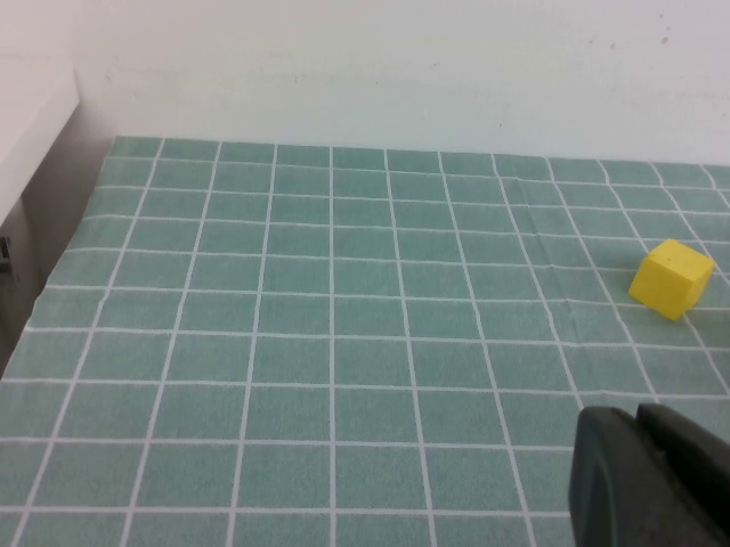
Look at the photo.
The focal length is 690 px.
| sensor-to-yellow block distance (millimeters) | 462 |
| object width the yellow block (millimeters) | 42 |
